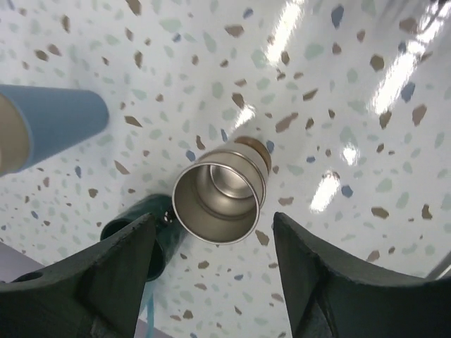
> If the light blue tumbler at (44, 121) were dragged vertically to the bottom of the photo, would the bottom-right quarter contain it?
No.
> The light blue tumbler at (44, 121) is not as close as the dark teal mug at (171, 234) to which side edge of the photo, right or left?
Right.
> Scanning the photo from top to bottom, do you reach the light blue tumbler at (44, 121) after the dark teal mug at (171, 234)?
No.
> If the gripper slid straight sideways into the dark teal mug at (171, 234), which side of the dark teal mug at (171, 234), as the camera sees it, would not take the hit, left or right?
Left.
